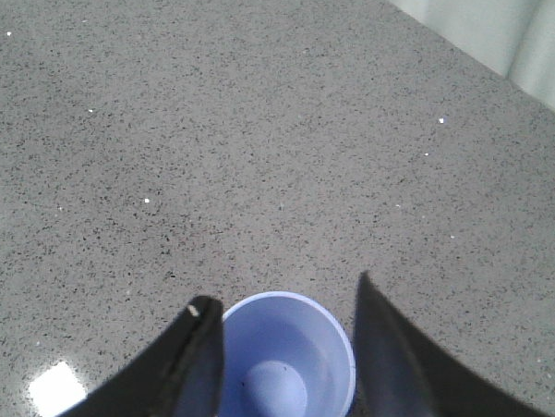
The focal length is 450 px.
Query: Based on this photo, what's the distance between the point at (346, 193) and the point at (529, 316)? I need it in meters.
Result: 0.174 m
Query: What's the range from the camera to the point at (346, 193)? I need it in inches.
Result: 16.2 in
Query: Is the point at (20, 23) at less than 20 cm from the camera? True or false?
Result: False
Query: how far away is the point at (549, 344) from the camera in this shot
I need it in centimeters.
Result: 35.1 cm
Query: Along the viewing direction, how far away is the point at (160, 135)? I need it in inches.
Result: 17.1 in
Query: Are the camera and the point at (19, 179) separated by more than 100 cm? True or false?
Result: False
